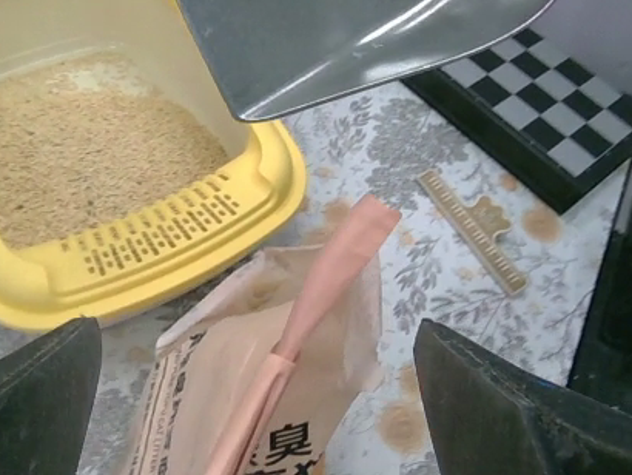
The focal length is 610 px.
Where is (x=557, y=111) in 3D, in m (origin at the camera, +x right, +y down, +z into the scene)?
(0.249, -0.130, 0.655)

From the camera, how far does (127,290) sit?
41.3cm

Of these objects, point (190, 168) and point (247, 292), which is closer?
point (247, 292)

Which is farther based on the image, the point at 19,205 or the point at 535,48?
the point at 535,48

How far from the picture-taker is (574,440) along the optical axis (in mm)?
80

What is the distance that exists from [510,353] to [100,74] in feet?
1.60

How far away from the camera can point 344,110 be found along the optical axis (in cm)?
66.0

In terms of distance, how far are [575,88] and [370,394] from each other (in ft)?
1.36

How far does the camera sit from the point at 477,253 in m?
0.58

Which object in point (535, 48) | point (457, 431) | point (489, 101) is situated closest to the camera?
point (457, 431)

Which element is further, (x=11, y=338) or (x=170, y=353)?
(x=11, y=338)

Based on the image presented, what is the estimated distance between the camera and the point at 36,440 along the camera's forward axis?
0.10 metres

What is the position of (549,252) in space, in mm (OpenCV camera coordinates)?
(224, 15, 602)

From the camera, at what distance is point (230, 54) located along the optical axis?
0.669 feet

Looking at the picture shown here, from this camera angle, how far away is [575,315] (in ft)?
1.86

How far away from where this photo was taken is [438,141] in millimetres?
658

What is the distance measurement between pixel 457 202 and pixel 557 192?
10.1 cm

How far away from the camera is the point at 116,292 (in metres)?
0.41

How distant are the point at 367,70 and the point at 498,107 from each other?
0.47 m

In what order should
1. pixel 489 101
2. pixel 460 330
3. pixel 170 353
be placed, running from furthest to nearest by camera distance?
pixel 489 101 → pixel 460 330 → pixel 170 353

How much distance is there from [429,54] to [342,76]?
0.03 m

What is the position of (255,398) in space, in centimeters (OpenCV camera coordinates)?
(-1.9, 4.9, 18.2)

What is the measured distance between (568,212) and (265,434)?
1.569 feet
